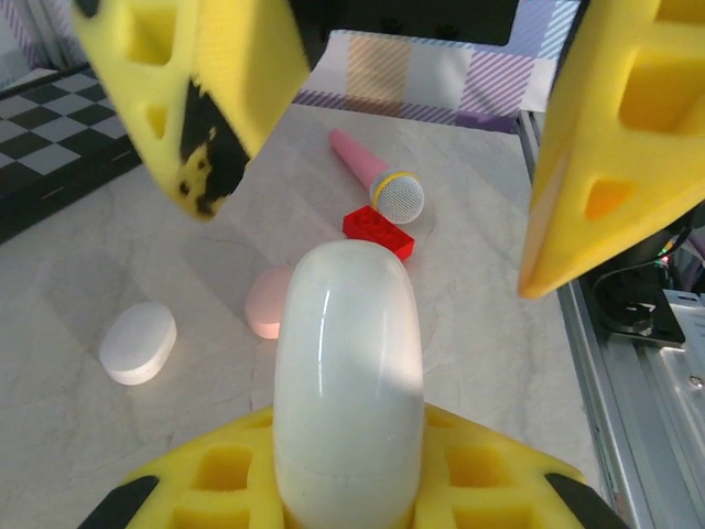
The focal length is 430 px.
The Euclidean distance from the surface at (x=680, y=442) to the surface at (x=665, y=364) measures 0.07 metres.
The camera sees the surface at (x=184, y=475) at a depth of 0.06 metres.
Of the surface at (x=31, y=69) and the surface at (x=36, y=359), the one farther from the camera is the surface at (x=31, y=69).
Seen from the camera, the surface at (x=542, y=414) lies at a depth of 0.31 metres.
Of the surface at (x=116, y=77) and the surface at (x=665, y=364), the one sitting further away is the surface at (x=665, y=364).
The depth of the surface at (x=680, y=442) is 0.30 metres.
